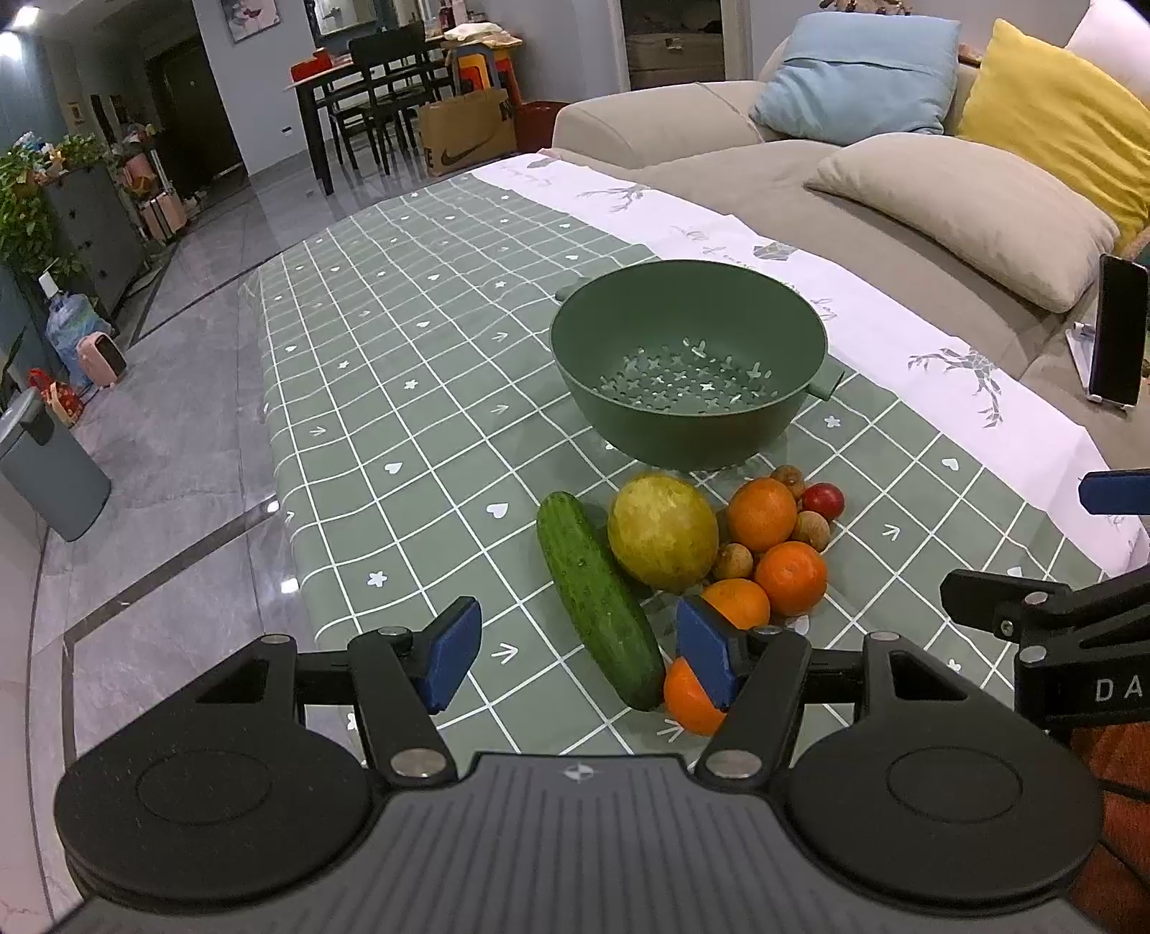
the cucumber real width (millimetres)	36
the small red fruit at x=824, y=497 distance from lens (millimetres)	322
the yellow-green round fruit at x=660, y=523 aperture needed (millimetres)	65
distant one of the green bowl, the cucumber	green bowl
